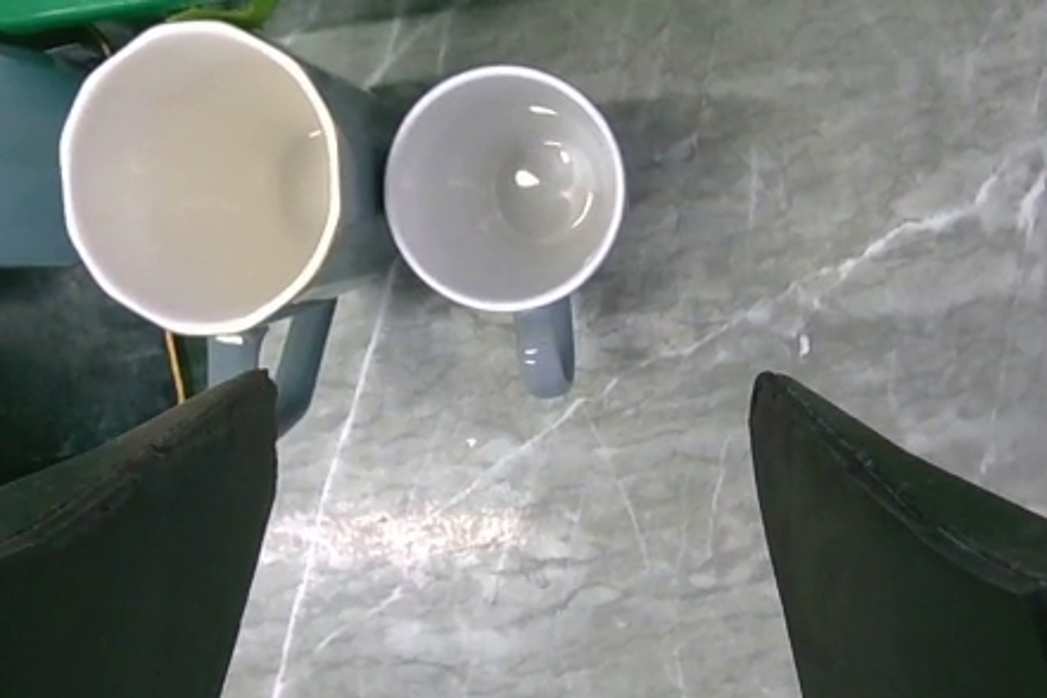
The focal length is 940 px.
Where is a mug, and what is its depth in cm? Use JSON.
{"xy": [504, 179], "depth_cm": 33.7}
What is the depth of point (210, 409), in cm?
12.3
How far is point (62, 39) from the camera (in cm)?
35.8
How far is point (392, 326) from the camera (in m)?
0.361
